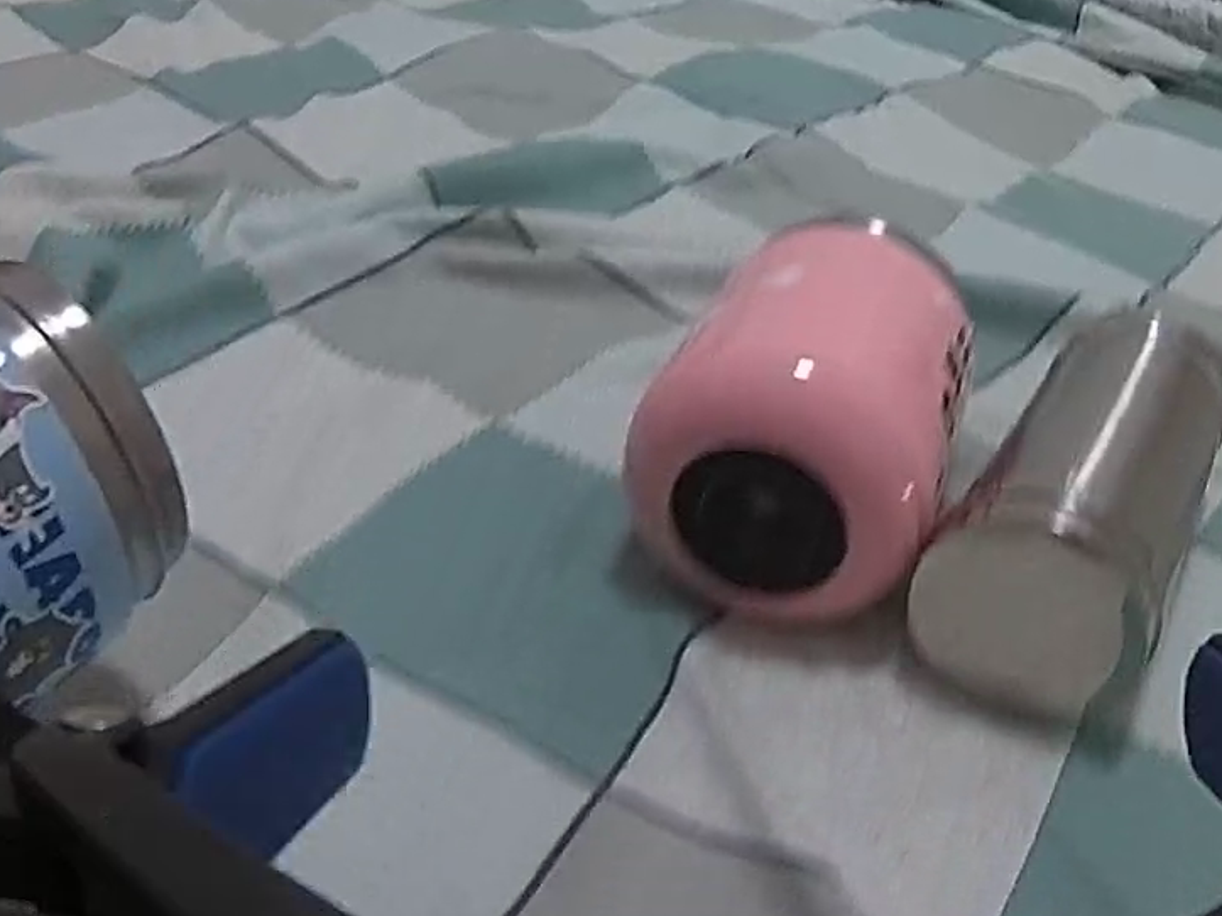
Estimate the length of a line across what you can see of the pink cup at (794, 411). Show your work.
Real size ≈ 7.6 cm
Edges: (685, 341), (939, 506)
Apparent size = √((939 − 685)² + (506 − 341)²) = 303 px
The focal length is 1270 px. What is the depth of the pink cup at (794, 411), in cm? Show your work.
Depth = focal length × real size ÷ apparent size = 1270 × 7.6 ÷ 303 = 31.9 cm
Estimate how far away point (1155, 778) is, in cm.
29.2
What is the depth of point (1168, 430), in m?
0.346
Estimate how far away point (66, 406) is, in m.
0.197
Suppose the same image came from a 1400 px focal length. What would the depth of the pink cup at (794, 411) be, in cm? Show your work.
Depth = focal length × real size ÷ apparent size = 1400 × 7.6 ÷ 303 = 35.1 cm
